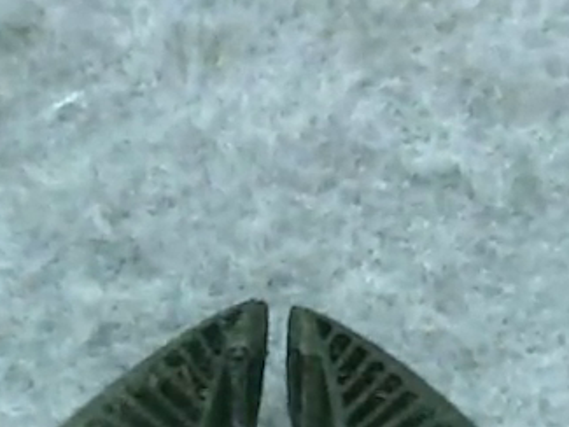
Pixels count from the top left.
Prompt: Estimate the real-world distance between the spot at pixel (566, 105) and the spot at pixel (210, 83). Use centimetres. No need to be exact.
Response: 6 cm.

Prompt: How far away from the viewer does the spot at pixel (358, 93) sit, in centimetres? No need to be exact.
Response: 13 cm.

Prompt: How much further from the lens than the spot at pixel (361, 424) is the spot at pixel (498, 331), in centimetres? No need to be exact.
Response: 3 cm.

